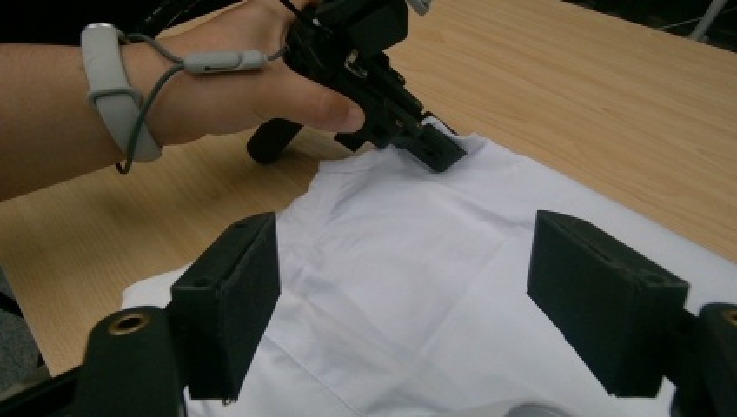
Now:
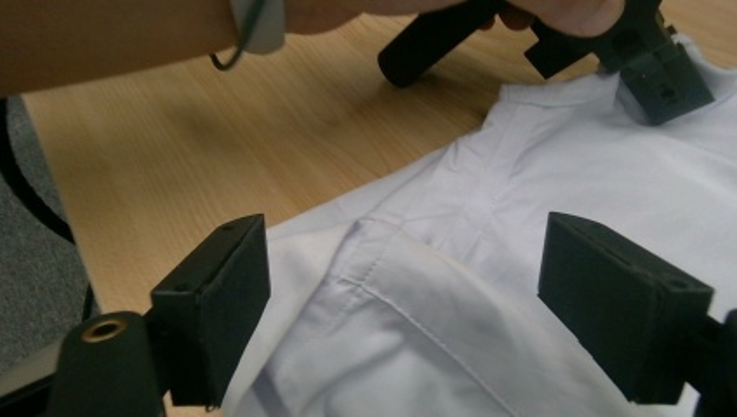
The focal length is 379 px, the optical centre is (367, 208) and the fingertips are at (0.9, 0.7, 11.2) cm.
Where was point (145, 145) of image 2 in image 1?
[72, 228]
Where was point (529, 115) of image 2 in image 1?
[336, 179]
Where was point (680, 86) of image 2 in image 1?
[436, 148]
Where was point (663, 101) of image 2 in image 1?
[429, 159]
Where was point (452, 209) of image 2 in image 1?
[288, 248]
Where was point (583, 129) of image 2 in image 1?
[385, 182]
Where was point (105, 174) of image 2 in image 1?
[40, 254]
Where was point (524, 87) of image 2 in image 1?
[332, 162]
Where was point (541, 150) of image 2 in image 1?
[353, 200]
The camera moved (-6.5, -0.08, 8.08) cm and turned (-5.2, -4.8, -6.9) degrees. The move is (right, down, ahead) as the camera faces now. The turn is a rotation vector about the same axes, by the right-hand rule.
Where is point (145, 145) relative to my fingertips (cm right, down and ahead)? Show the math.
Match in image 1: (72, 228)
Lens distortion: small
Without the rotation = (72, 228) rotated by (5.2, 4.8, 6.9) degrees = (121, 162)
Parallax in x = 121 - 145 = -24 px
Pixels from centre = 121 - 367 = -246 px
Depth = (focal length * move right - pixels from centre * move ahead) / parallax = (379 * (-6.5) - (-246) * 8.08) / (-24) = (-2463.5 - (-1987.68)) / (-24) = -475.82 / (-24) = 19.8 cm
Right of the camera = (x - centre x) * depth / focal length = (145 - 367) * 19.8 / 379 = -11.6 cm
Down from the camera = (y - centre y) * depth / focal length = (145 - 208) * 19.8 / 379 = -3.3 cm
Offset = (right, down, depth) - fingertips = (-11.6, -3.3, 19.8) - (0.9, 0.7, 11.2) = (-12.5, -4.0, 8.6) cm
Between the fingers? no
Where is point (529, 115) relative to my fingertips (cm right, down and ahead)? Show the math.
Match in image 1: (336, 179)
Lens distortion: small
Without the rotation = (336, 179) rotated by (5.2, 4.8, 6.9) degrees = (373, 143)
Parallax in x = 373 - 529 = -156 px
Pixels from centre = 373 - 367 = 6 px
Depth = (focal length * move right - pixels from centre * move ahead) / parallax = (379 * (-6.5) - 6 * 8.08) / (-156) = (-2463.5 - 48.48) / (-156) = -2511.98 / (-156) = 16.1 cm
Right of the camera = (x - centre x) * depth / focal length = (529 - 367) * 16.1 / 379 = 6.9 cm
Down from the camera = (y - centre y) * depth / focal length = (115 - 208) * 16.1 / 379 = -4.0 cm
Offset = (right, down, depth) - fingertips = (6.9, -4.0, 16.1) - (0.9, 0.7, 11.2) = (6.0, -4.7, 4.9) cm
Between the fingers? no
